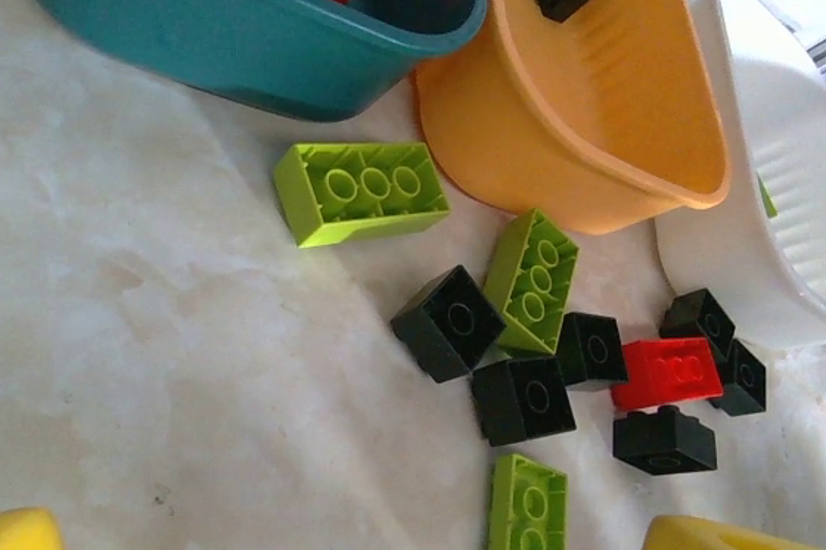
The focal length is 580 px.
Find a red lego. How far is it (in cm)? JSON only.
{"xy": [670, 369], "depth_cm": 28.5}
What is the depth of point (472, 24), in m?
0.201
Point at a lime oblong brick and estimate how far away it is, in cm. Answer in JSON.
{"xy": [342, 192], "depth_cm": 21.5}
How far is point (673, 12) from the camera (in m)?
0.322
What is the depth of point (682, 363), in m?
0.294
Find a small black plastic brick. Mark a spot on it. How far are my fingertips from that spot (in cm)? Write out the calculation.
Where the fingertips would meet: pixel (352, 542), depth ≈ 9.4 cm
Small black plastic brick: pixel (447, 325), depth ≈ 21.6 cm
Ahead = object depth − fingertip depth = 21.6 − 9.4 = 12.2 cm
Right of the fingertips ≈ 3.6 cm
Down from the fingertips ≈ -3.6 cm
Straight-line distance = √(ahead² + right² + down²) = √(12.2² + 3.6² + (-3.6)²) = 13.2 cm
